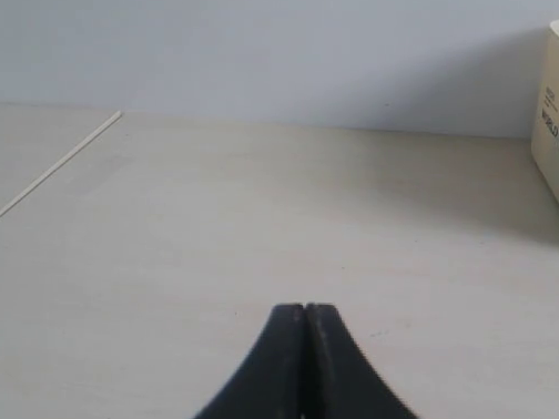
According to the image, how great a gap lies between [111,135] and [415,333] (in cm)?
45.6

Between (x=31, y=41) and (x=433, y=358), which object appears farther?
(x=31, y=41)

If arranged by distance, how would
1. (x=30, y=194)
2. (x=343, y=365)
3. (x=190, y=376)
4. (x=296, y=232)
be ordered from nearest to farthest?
(x=343, y=365), (x=190, y=376), (x=296, y=232), (x=30, y=194)

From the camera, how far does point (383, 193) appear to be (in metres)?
0.54

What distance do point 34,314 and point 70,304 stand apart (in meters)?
0.02

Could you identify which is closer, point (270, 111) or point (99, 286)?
point (99, 286)

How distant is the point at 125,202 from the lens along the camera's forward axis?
0.54m

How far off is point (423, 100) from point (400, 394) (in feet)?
1.31

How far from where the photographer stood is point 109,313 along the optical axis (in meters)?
0.41

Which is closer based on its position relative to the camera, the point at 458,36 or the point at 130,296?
the point at 130,296

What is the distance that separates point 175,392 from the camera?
1.126ft

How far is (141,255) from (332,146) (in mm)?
271

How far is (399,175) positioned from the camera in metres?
0.57

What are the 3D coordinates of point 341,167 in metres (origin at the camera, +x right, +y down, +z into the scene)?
(0.067, -0.045, 0.589)

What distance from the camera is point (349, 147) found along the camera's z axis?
2.072ft

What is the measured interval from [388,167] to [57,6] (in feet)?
1.45

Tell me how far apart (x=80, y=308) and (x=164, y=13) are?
0.38 metres

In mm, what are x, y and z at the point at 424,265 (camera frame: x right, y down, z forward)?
(118, 45, 440)

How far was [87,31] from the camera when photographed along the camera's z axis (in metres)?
0.68

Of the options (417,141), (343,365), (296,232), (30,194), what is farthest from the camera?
(417,141)

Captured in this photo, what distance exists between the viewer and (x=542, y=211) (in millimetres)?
503

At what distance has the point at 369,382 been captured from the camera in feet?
0.28

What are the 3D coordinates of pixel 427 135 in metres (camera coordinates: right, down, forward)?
(0.179, -0.089, 0.653)
